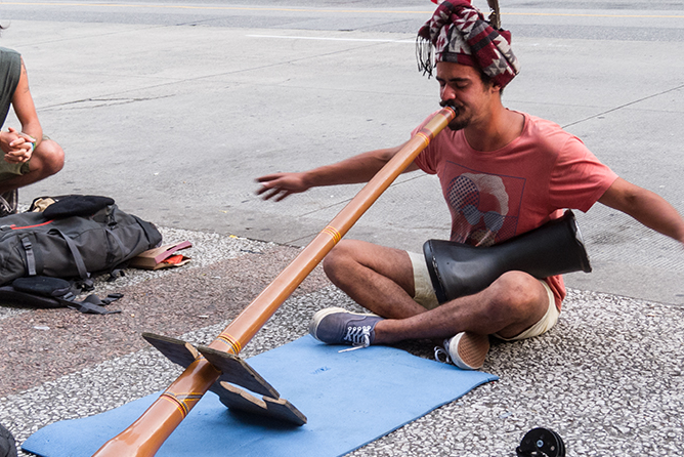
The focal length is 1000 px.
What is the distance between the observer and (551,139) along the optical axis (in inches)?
130

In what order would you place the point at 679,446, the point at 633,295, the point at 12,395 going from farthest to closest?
the point at 633,295, the point at 12,395, the point at 679,446

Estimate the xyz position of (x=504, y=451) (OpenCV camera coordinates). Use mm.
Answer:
(466, 639, 2841)

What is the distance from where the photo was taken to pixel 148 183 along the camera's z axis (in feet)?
20.8

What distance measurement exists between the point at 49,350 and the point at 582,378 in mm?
1930

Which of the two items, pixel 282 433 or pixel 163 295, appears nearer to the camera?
pixel 282 433

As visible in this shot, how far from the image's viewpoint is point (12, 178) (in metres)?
5.27

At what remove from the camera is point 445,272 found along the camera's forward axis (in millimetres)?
3542

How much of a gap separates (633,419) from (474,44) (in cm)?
129

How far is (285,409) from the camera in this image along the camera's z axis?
2.86m

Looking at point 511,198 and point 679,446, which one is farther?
point 511,198

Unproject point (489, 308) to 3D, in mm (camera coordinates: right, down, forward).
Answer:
(496, 270, 3330)

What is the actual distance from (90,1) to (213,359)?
56.3 ft

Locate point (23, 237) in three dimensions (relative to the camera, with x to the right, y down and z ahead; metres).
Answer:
(-1.34, 0.04, 4.25)

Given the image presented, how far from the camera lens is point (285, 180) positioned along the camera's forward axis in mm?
3750

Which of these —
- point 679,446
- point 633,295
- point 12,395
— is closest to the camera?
point 679,446

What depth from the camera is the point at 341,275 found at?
12.2ft

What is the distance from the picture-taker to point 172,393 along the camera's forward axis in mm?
2727

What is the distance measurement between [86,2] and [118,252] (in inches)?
594

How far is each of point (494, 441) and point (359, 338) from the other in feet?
2.82

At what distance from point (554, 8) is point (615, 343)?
11.3m

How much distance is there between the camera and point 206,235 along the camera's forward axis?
5.22m

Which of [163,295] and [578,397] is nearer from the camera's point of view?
[578,397]
